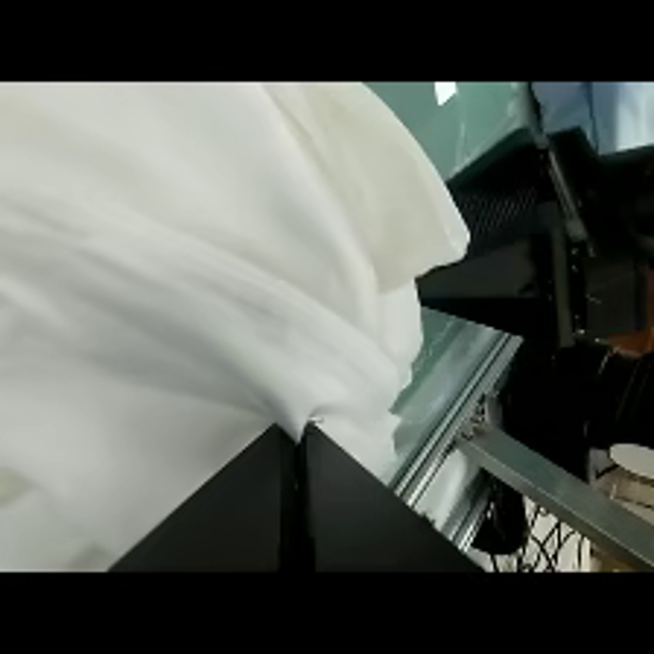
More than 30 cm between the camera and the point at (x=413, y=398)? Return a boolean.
true
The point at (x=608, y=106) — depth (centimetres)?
Looking through the camera, the point at (x=608, y=106) is about 56.1 cm away.
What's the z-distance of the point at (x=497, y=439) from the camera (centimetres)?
The estimated depth of the point at (x=497, y=439) from the camera is 56.6 cm.
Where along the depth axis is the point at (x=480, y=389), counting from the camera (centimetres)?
From where the picture was taken, the point at (x=480, y=389) is about 57.2 cm away.
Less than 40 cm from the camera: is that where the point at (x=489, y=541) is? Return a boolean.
false
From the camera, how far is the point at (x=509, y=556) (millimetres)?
From where the picture was taken, the point at (x=509, y=556) is about 693 mm away.
